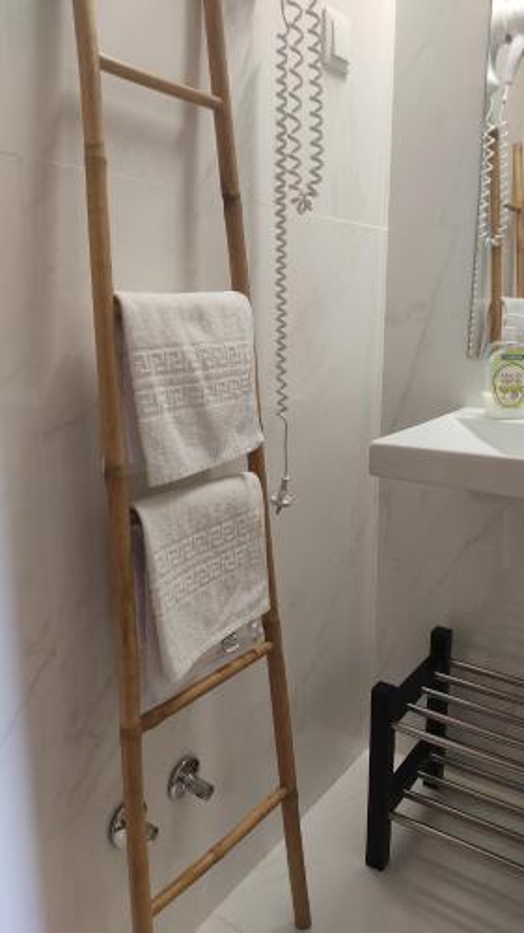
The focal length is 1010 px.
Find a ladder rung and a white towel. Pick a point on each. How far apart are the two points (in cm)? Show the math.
Ladder rung: at (219, 851), depth ≈ 188.6 cm
White towel: at (204, 568), depth ≈ 175.1 cm
Difference in the image plane ≈ 54.3 cm
Depth difference = 188.6 - 175.1 = 13.5 cm
Distance = sqrt(difference in the image plane^2 + depth difference^2) = sqrt(54.3^2 + 13.5^2) = 56.0 cm
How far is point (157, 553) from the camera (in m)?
1.631
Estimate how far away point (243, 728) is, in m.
2.146
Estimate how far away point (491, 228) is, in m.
2.248
